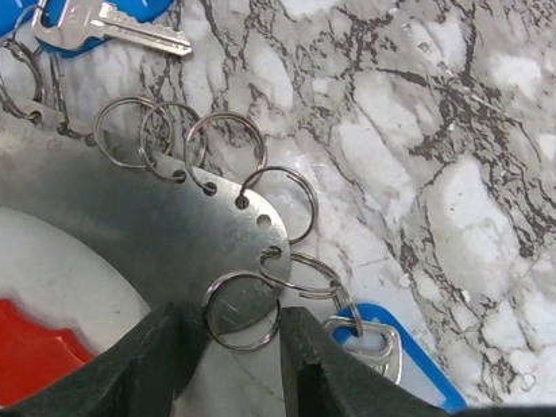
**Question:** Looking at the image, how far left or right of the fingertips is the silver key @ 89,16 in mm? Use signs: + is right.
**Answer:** -43

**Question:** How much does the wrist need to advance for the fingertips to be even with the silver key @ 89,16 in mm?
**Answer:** 83

